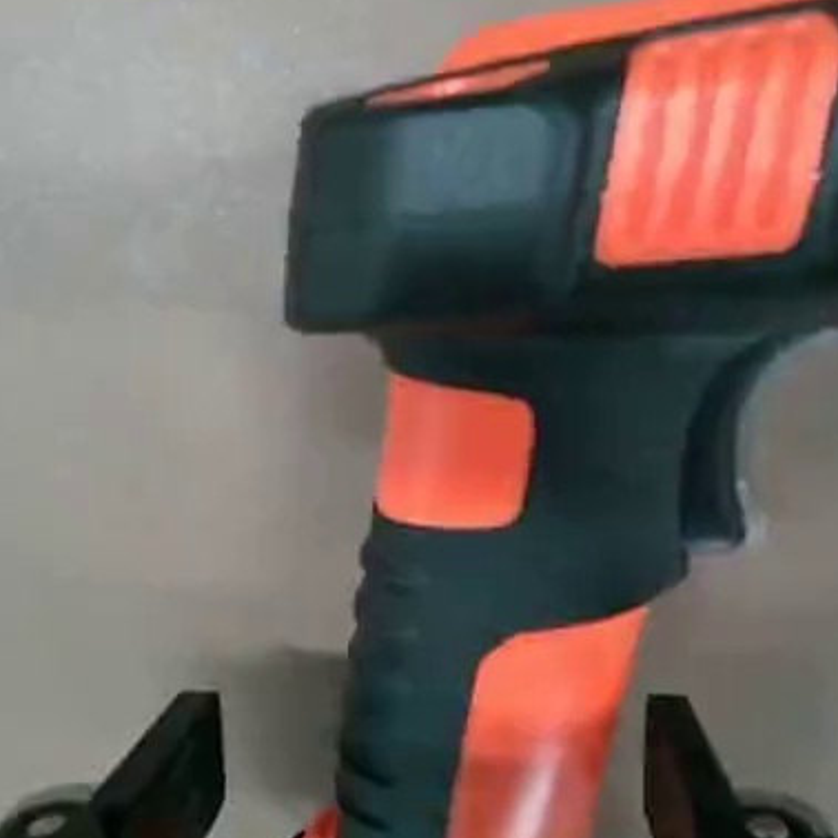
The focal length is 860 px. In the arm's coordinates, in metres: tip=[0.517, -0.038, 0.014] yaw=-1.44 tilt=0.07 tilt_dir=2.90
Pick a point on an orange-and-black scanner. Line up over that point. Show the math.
Orange-and-black scanner: pixel (579, 229)
Going straight down, the gripper lands at: (437, 719)
Error right in the picture ~ 0.021 m
Error up in the picture ~ 0.084 m
Picture right, in the arm's axes = (cos(yaw), sin(yaw)) = (cos(-1.44), sin(-1.44)) = (0.130, -0.991)
Picture up, in the arm's axes = (-sin(yaw), cos(yaw)) = (0.991, 0.130)
Move = error right * picture right + error up * picture up = 0.021 * (0.130, -0.991) + 0.084 * (0.991, 0.130) = (0.086, -0.010) m
Target = tip + move = (0.517, -0.038) + (0.086, -0.010) = (0.603, -0.048) m
Length of the move = sqrt(0.086**2 + (-0.010)**2) = 0.087 m
Lined up before the move (within 0.02 m)? 0.087 >= 0.02, so no
